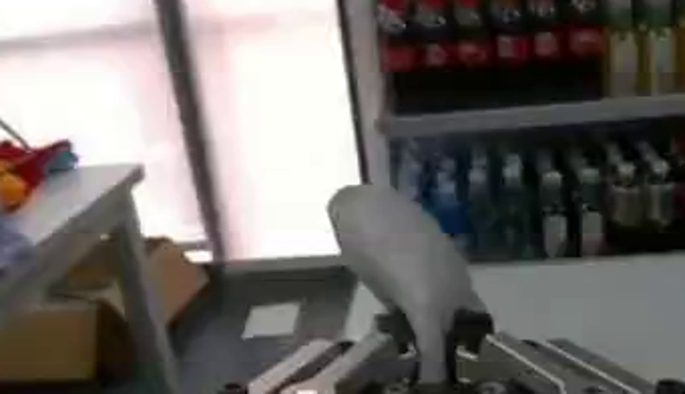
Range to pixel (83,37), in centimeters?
207.9 centimeters.
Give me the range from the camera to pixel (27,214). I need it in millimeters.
Close to 921 millimeters.
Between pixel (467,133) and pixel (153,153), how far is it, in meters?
About 1.104 meters apart.
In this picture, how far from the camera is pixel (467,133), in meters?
1.530 meters, roughly.
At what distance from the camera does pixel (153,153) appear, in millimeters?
Its depth is about 2177 millimeters.
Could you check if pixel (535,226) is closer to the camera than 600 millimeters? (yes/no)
No.
